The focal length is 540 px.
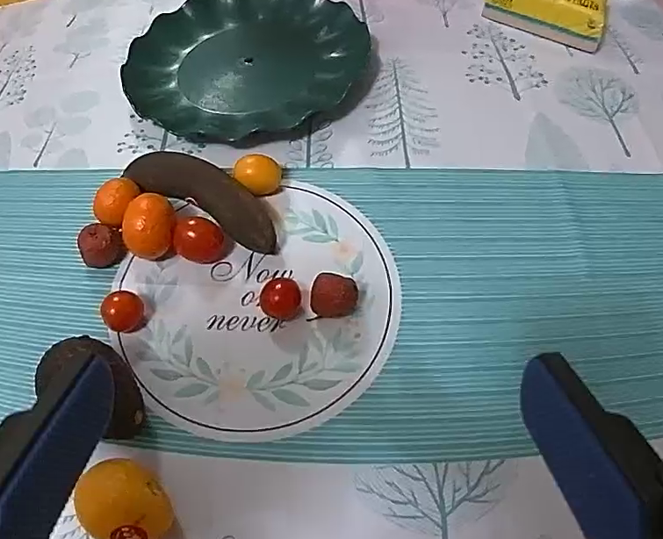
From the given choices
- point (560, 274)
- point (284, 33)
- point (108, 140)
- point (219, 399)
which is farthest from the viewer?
point (284, 33)

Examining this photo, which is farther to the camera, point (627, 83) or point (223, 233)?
point (627, 83)

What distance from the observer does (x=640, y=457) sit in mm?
80

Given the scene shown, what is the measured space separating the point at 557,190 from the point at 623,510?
375mm

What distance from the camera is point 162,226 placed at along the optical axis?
35.9 cm

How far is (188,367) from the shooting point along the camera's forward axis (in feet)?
1.118

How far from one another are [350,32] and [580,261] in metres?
0.306

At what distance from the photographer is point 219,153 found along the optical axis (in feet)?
1.433

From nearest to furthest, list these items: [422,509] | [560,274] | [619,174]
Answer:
[422,509] → [560,274] → [619,174]

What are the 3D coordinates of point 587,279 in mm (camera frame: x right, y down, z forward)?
(189, 11, 366)

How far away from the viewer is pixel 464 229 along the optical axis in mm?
392

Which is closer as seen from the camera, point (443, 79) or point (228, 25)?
point (443, 79)

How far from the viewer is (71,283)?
37.3 cm

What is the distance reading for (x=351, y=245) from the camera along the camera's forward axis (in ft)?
1.270

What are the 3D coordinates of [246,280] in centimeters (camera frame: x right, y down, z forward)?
(-5.9, 0.8, 37.3)

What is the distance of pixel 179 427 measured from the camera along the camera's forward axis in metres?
0.320

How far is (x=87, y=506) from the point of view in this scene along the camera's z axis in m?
0.250

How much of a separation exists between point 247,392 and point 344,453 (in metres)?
0.072

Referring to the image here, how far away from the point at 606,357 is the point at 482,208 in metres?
0.148

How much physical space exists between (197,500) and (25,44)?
568mm

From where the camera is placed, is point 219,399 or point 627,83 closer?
point 219,399

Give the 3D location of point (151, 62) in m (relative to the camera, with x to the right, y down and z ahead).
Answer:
(-0.181, -0.204, 0.486)

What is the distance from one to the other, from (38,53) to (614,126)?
640 millimetres
